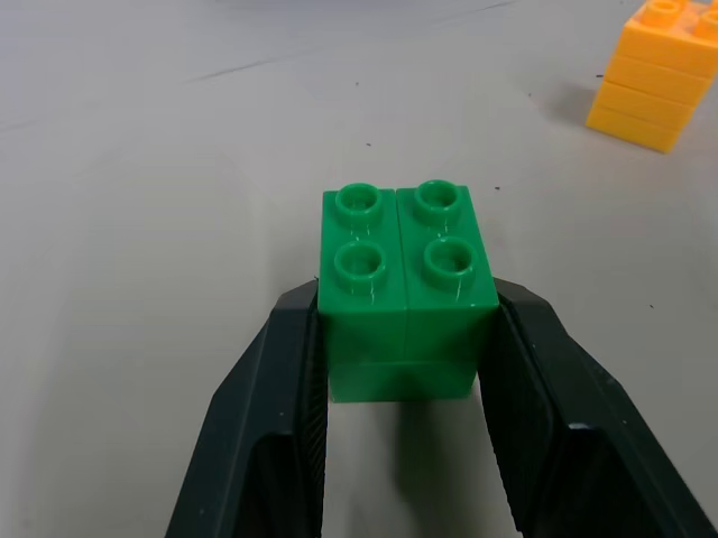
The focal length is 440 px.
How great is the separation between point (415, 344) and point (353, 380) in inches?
0.72

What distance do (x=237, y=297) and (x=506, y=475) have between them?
7.8cm

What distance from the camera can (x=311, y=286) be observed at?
8.7 centimetres

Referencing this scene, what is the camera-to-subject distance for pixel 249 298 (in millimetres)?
119

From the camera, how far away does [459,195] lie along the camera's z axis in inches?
3.54

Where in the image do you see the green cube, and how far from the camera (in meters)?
[412,289], 0.079 meters

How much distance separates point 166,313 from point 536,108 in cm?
15.4

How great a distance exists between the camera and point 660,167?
15.1cm

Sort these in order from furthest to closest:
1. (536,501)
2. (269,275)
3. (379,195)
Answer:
(269,275), (379,195), (536,501)

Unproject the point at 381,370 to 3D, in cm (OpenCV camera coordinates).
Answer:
(0.5, 2.1, 9.1)

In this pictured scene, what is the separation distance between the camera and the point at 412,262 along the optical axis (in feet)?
0.273

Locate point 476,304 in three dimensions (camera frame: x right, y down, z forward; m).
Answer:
(0.020, 0.006, 0.076)

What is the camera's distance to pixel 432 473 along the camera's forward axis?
0.286 ft

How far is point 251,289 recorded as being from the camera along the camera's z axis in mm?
121

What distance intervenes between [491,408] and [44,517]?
93 mm

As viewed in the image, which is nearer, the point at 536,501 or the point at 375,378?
the point at 536,501

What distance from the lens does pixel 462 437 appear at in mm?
90

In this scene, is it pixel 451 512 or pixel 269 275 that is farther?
pixel 269 275
